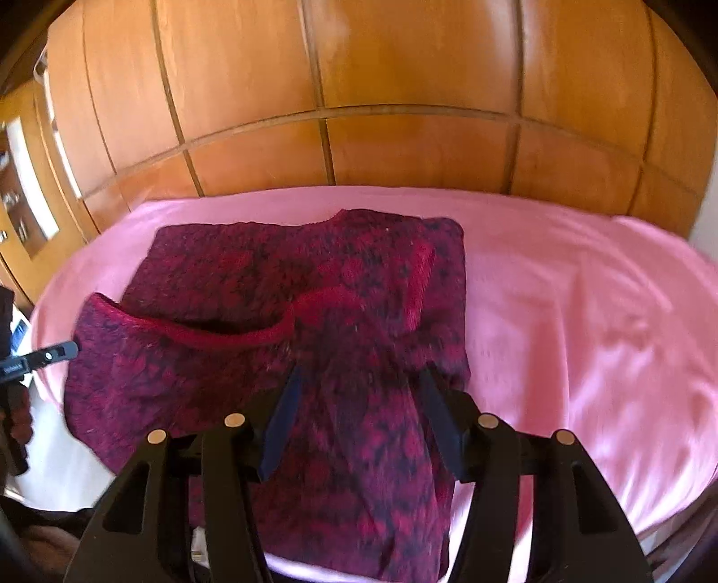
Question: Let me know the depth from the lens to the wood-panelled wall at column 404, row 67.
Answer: 0.393 metres.

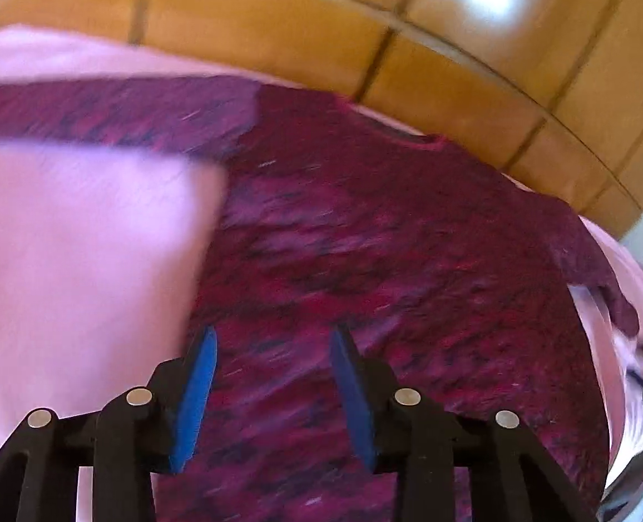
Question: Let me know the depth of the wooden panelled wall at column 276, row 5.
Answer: 0.431 metres.

